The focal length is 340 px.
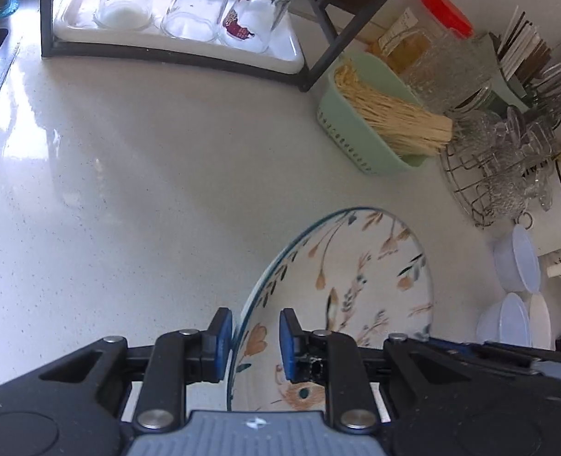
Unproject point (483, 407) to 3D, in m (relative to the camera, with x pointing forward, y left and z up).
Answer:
(0.057, -0.044, -0.038)

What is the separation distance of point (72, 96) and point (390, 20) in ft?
1.551

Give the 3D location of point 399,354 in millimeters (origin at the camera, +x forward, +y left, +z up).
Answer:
(90, -35, -36)

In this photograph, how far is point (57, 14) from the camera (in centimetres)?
23.8

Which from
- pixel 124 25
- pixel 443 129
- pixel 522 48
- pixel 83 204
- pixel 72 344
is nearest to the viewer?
pixel 72 344

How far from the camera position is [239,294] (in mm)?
261

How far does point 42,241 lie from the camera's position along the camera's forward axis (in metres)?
0.200

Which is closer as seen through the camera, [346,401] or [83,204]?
[346,401]

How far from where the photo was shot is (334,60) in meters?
0.337

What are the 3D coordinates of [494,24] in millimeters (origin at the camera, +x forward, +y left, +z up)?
(443, -385, 360)

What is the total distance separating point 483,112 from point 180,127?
43.6 centimetres

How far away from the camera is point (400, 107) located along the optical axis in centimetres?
34.2

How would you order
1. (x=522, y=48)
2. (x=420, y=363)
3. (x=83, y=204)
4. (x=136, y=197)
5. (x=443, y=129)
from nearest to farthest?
(x=420, y=363) → (x=83, y=204) → (x=136, y=197) → (x=443, y=129) → (x=522, y=48)

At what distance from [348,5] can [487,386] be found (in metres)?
0.424

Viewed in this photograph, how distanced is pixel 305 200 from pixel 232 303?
12.3cm

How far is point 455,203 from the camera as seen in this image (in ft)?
1.538

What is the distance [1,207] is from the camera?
19.0cm

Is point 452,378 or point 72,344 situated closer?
point 452,378

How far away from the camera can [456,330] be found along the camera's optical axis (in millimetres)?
377

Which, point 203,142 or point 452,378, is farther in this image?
point 203,142

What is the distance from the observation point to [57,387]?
0.059 metres

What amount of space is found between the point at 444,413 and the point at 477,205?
21.19 inches

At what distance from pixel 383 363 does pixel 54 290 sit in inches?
8.22
